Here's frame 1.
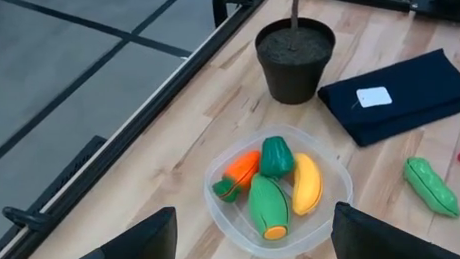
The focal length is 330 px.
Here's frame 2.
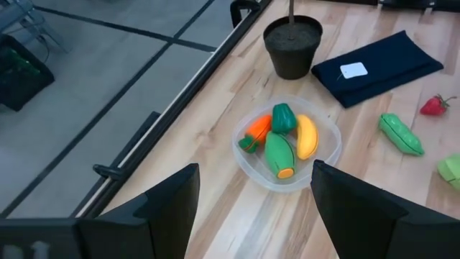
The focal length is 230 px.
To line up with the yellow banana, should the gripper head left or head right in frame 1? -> Right.
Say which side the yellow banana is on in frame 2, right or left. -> Right.
